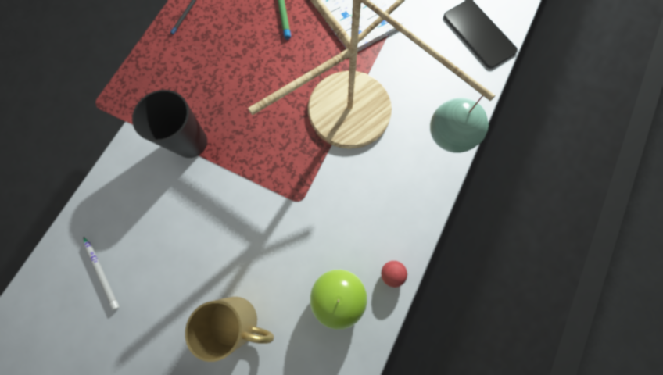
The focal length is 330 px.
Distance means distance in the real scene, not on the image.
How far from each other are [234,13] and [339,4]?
0.21m

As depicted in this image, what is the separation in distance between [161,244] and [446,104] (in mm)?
480

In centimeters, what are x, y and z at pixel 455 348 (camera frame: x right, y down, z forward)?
(18.2, 23.5, 49.0)

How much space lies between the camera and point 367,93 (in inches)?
23.30

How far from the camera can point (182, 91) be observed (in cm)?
61.7

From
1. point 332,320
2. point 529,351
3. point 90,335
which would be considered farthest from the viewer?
point 90,335

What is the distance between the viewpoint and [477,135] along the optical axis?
0.32 meters

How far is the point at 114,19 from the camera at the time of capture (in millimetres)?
1463

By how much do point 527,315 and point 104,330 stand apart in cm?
58.7

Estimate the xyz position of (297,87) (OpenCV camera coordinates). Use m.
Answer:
(-0.042, -0.124, 0.412)

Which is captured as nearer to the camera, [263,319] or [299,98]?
[263,319]

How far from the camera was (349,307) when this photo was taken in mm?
446

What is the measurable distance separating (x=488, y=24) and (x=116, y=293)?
0.80 m

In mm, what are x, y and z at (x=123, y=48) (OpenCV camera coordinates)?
(-885, -595, 1425)

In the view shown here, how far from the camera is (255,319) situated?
0.50 meters

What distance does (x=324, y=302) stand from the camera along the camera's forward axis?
449mm

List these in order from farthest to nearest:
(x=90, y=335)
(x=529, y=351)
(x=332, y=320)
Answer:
1. (x=90, y=335)
2. (x=332, y=320)
3. (x=529, y=351)

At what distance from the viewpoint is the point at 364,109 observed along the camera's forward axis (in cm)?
58.4

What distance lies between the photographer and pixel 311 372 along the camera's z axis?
0.49 meters

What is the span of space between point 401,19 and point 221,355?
632 mm

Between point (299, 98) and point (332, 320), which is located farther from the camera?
point (299, 98)

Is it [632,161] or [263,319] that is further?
[263,319]

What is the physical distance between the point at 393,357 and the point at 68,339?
0.64 meters
